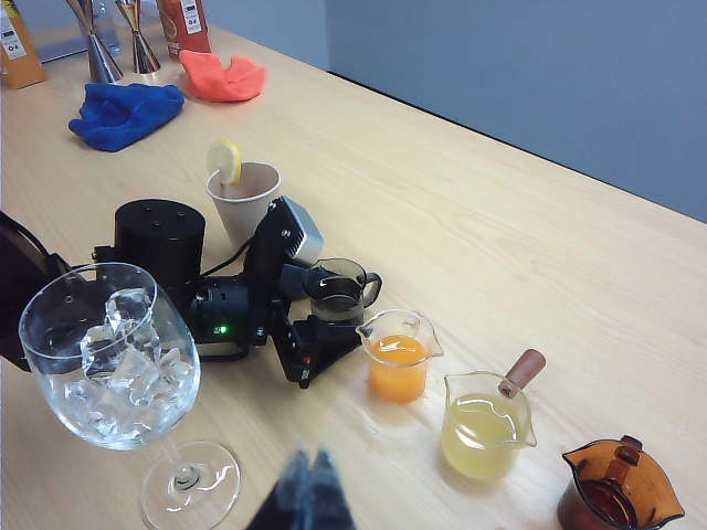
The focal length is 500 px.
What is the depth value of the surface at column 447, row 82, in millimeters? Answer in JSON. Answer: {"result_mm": 2200}
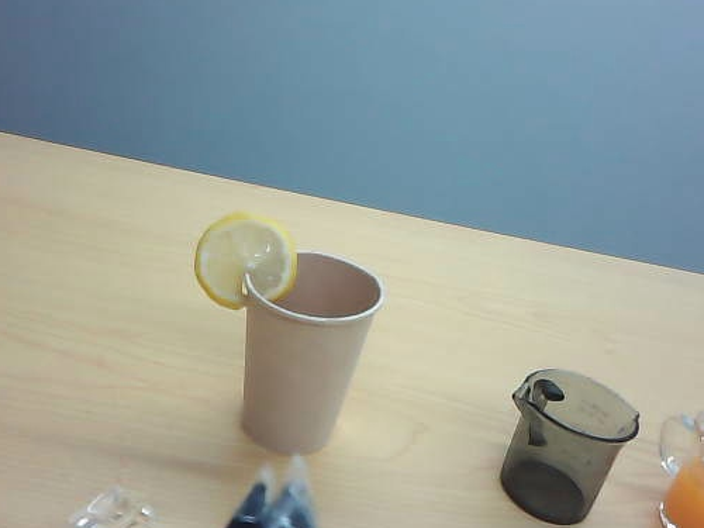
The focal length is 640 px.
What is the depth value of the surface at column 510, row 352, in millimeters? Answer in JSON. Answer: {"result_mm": 493}
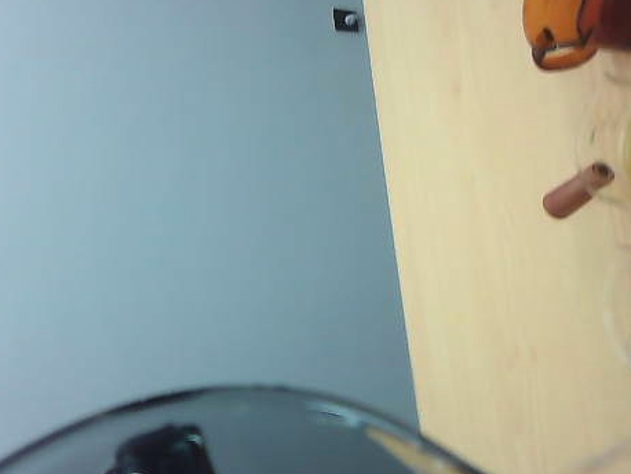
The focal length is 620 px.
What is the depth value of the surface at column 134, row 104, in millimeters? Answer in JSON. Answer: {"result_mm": 1771}
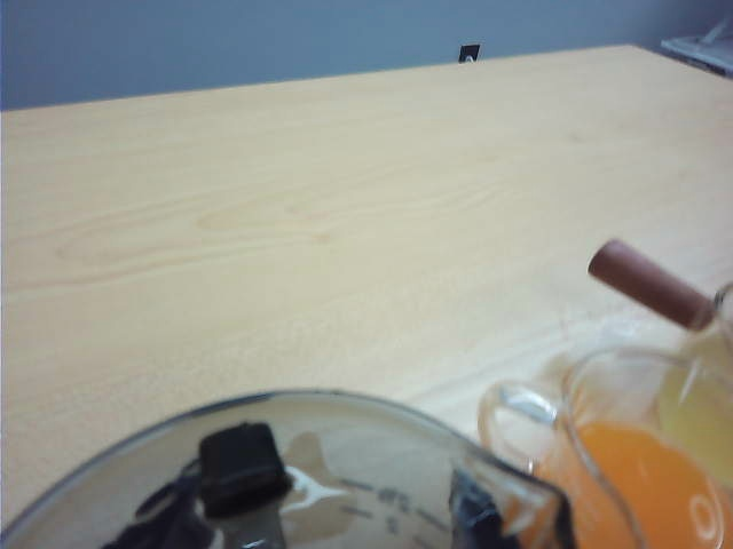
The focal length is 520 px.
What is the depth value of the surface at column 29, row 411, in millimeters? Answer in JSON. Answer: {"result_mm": 179}
